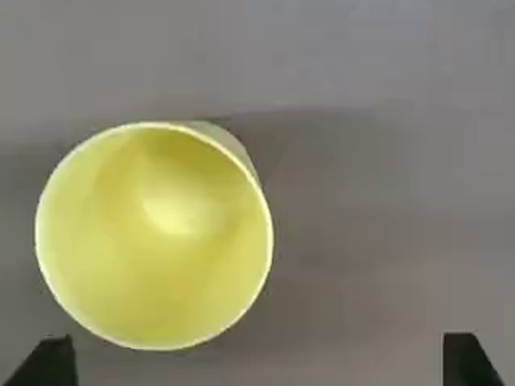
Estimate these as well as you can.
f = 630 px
The TCP must translate sideways to align with the upright yellow cup located at (x=155, y=238), by 5.4 cm to the left.
The upright yellow cup located at (x=155, y=238) lies ahead of the gripper tips, along the gripper axis, by 11.1 cm.
